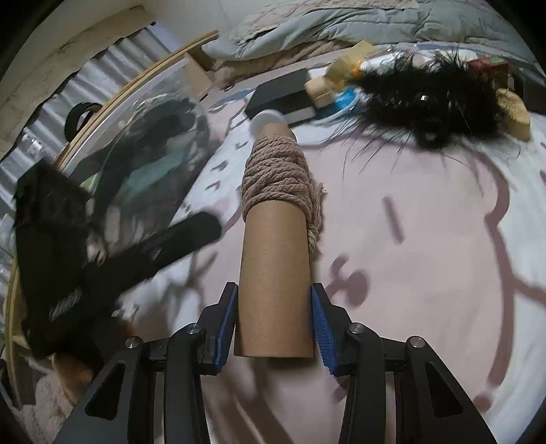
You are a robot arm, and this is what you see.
[request] At what distance from the camera does the spot at (x=234, y=175) appear?
a. 6.5 cm b. 13.5 cm c. 27.9 cm
[reply] c.
[request] Which of these two is further from the camera: the spot at (x=242, y=381), the spot at (x=419, y=122)?
a. the spot at (x=242, y=381) b. the spot at (x=419, y=122)
[reply] b.
[request] What's nearer the camera in this picture, the spot at (x=271, y=370) or the spot at (x=136, y=135)?
a. the spot at (x=271, y=370) b. the spot at (x=136, y=135)
[reply] a.
[request] What is the distance between the spot at (x=136, y=135) and the spot at (x=371, y=181), measured point to point?
a. 31.4 cm b. 15.0 cm
[reply] a.
[request] Say whether the spot at (x=167, y=137) is located less than 50 cm from the camera that shot this.
a. No b. Yes
[reply] b.
[request] The spot at (x=371, y=181): less than 30 cm from camera?
a. No b. Yes
[reply] b.
